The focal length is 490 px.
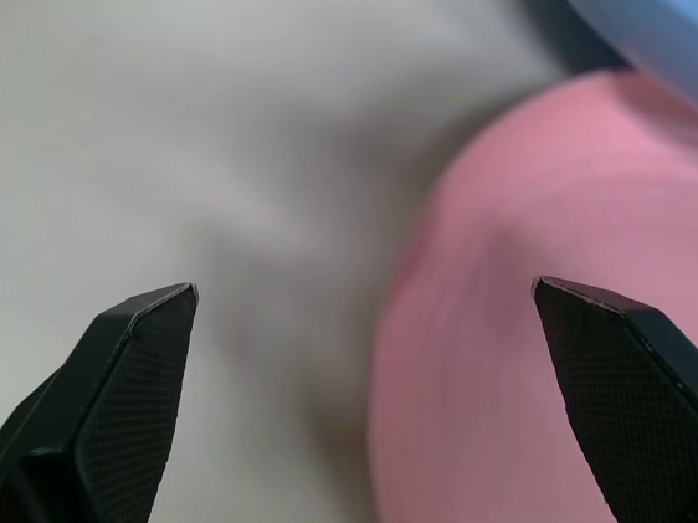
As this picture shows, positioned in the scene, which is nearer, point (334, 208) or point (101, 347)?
point (101, 347)

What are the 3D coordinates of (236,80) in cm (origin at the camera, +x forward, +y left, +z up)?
(16.1, 3.8, 6.1)

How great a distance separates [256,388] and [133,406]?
64mm

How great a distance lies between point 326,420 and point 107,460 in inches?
3.01

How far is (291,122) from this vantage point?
0.160 metres

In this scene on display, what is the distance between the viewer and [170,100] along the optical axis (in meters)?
0.155

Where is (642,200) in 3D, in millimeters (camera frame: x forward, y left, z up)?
(167, -98, 20)

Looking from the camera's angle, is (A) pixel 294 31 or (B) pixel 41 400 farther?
(A) pixel 294 31

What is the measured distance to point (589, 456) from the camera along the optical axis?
0.276 ft

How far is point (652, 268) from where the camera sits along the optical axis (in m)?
0.161

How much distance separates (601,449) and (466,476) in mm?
56

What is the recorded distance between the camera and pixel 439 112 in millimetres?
166

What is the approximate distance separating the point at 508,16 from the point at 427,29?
0.032 meters

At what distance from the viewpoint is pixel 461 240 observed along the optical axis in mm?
151

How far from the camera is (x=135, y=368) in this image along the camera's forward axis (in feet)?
0.229

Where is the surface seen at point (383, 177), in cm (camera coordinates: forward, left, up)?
(15.7, -1.1, 2.7)

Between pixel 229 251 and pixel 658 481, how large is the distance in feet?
0.370

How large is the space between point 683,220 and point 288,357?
5.45 inches

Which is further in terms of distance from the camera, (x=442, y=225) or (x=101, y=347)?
(x=442, y=225)

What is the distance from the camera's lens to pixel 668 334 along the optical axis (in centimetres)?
7.3

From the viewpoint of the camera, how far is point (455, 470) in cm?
12.9
